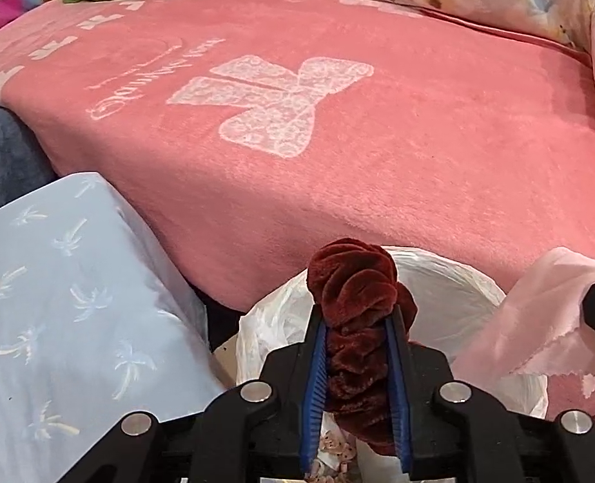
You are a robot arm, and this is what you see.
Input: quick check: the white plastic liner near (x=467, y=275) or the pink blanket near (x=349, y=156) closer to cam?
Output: white plastic liner
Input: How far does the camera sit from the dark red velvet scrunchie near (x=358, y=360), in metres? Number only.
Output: 0.107
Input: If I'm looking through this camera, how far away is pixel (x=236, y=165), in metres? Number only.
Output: 0.409
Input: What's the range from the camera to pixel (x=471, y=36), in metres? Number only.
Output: 0.690
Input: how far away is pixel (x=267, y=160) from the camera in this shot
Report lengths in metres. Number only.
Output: 0.407
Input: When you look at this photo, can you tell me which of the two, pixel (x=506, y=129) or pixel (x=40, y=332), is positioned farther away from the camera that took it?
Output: pixel (x=506, y=129)
